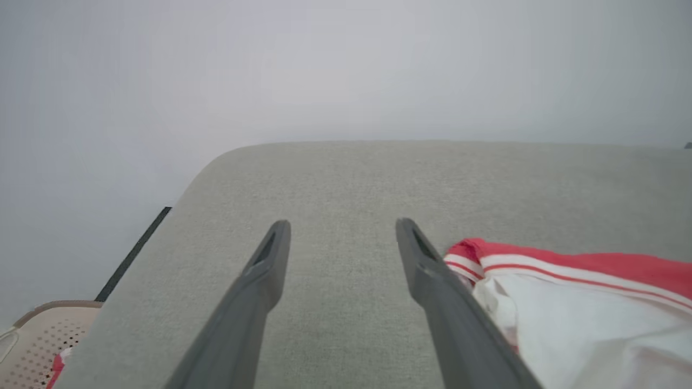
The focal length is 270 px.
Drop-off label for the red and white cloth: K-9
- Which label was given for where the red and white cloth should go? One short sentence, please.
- The red and white cloth should go to K-9.
- Of point (284, 51) and point (470, 150), which is a longer way from the camera?
- Point (284, 51)
- Work out how far the spot seen at (378, 173) is from the camera's viewpoint. Measure in cm.
- ~36.9 centimeters
- How far does the camera sit from point (282, 22) in cm?
- ~47.4 centimeters
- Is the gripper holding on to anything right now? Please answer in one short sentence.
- No, the gripper's jaws are open with nothing between them.
- i need the depth for point (181, 220)
Measure in cm.
- ~34.9 centimeters
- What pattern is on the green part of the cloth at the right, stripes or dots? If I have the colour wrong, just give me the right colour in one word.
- Red
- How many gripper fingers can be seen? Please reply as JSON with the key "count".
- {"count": 2}
